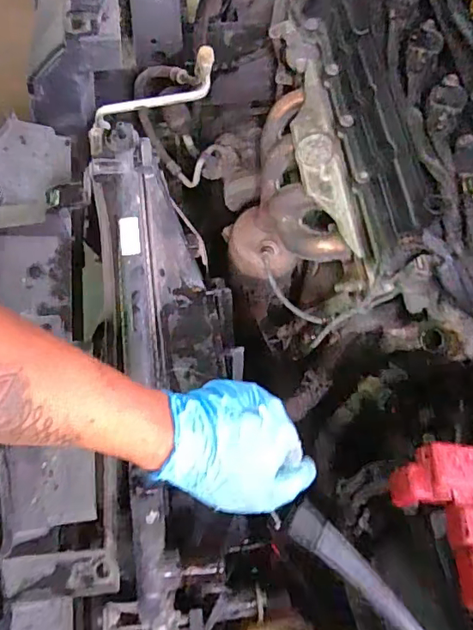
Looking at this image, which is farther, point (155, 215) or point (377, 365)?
point (377, 365)

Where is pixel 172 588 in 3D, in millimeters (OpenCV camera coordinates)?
(-56, 217, 425)

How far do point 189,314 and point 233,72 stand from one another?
53.7 centimetres

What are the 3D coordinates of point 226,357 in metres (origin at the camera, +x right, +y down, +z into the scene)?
(-0.016, 0.041, 0.533)

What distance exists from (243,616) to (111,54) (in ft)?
2.060

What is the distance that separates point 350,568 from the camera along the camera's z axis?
0.318 m

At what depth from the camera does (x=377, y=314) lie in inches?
26.75

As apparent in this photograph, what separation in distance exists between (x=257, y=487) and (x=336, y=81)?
502 millimetres

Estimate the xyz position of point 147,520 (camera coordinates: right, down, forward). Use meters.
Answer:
(-0.079, 0.168, 0.432)

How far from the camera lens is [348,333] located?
0.686 meters

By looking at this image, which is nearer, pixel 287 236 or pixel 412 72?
pixel 412 72

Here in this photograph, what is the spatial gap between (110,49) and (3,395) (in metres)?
0.492

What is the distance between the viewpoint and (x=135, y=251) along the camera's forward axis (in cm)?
53.4

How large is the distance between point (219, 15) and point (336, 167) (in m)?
0.428

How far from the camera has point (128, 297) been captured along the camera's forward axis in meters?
0.515

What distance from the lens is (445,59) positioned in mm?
565

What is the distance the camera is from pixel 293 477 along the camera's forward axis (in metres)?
0.397

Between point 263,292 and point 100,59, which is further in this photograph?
point 263,292

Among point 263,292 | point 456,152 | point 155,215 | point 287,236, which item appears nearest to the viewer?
point 456,152

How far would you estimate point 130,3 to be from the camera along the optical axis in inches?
28.39

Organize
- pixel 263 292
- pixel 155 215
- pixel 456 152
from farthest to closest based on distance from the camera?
pixel 263 292 → pixel 155 215 → pixel 456 152

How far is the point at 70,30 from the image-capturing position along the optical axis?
57.8cm

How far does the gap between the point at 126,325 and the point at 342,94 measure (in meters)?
0.387
